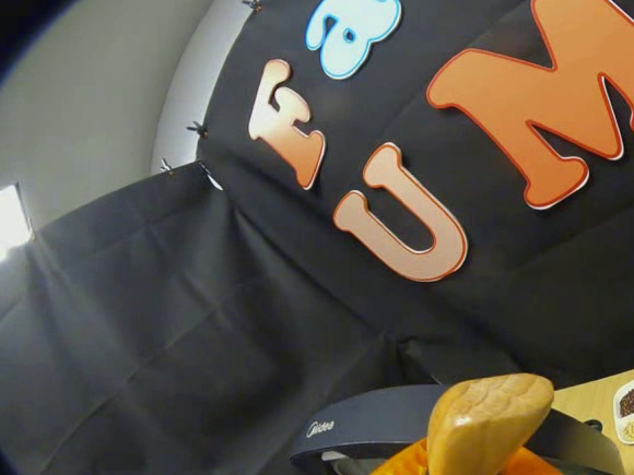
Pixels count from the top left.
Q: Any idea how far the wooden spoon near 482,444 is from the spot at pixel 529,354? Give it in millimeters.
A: 747 mm
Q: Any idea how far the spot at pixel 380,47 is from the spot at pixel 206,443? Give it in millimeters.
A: 1028 mm
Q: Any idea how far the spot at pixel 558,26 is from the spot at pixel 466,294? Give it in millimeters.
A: 617 mm
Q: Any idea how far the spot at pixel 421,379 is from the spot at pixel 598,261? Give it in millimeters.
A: 733 mm
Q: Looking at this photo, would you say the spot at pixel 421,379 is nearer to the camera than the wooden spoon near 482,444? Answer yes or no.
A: no
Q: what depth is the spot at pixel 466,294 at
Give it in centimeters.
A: 68.7 cm
